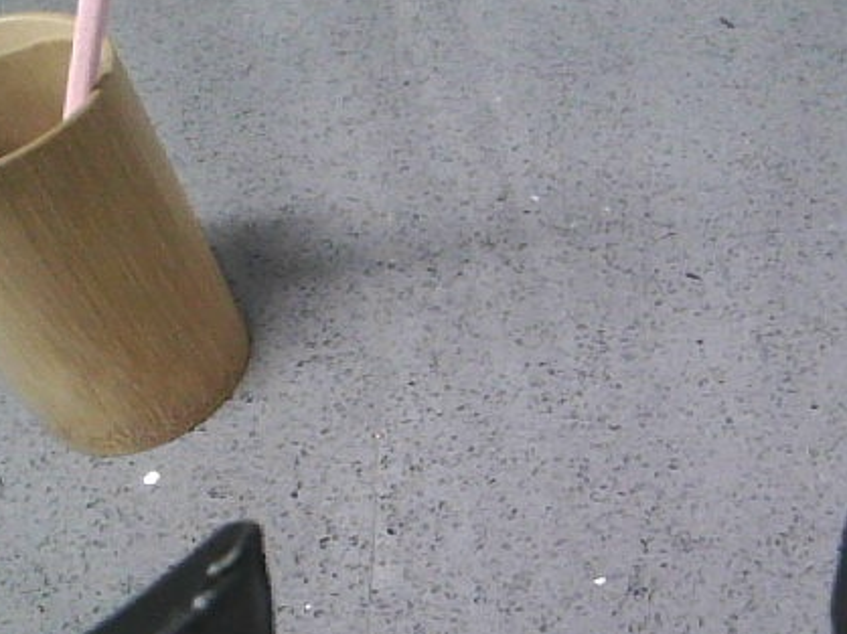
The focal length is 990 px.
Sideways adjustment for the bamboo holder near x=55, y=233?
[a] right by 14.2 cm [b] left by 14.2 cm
[b]
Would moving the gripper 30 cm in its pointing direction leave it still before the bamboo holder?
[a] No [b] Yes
[a]
